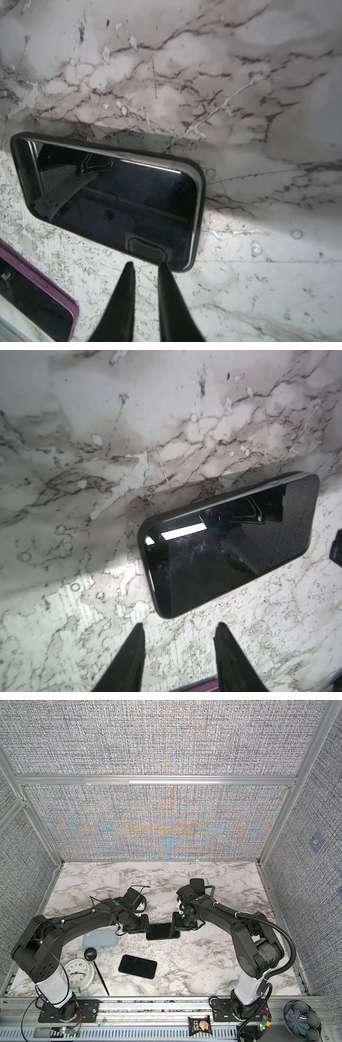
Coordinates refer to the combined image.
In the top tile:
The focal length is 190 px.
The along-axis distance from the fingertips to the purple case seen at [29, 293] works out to 7.0 centimeters.
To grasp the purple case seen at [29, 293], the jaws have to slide left.
